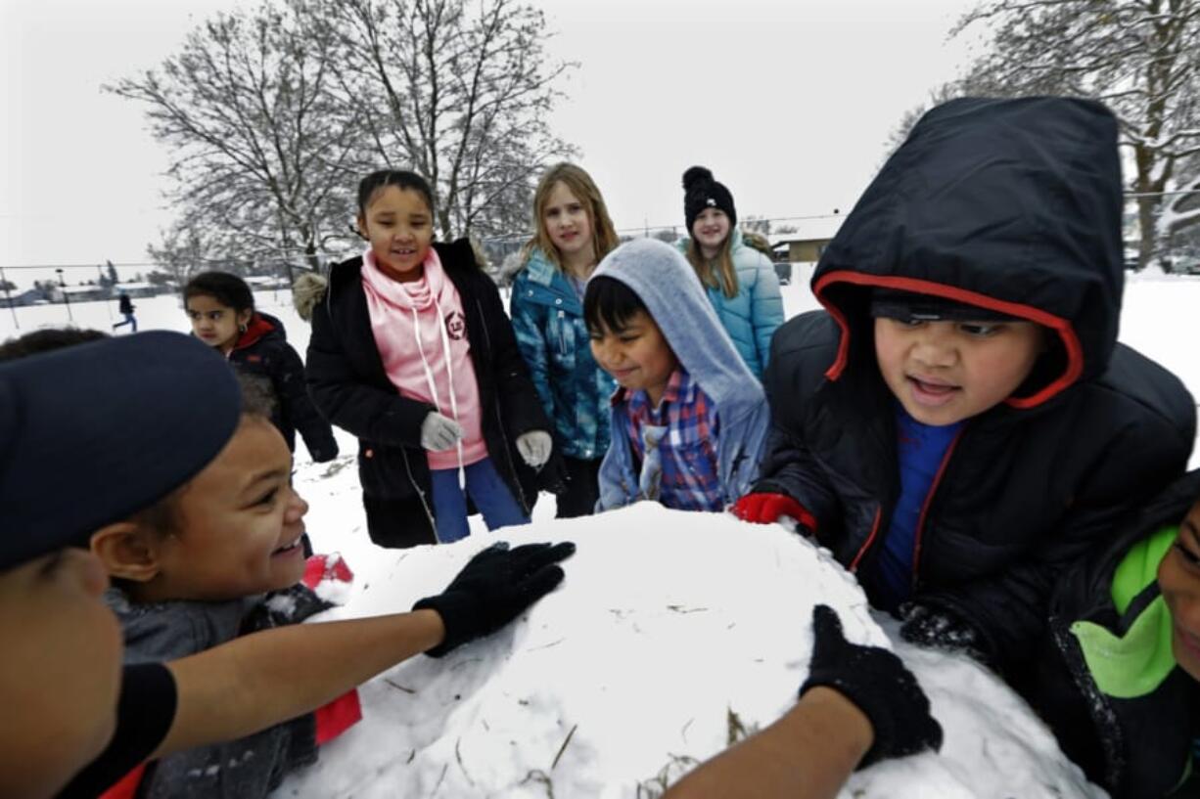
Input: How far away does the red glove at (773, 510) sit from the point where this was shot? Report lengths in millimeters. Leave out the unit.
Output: 820
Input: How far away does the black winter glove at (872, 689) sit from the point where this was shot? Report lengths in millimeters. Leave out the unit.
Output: 519
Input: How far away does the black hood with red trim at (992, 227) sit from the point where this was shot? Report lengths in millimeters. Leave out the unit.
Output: 601
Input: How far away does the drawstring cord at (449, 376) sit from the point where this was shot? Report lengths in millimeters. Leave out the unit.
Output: 1406
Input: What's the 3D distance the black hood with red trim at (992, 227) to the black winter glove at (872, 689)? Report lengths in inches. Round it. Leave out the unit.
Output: 16
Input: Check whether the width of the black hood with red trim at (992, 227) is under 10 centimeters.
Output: No.
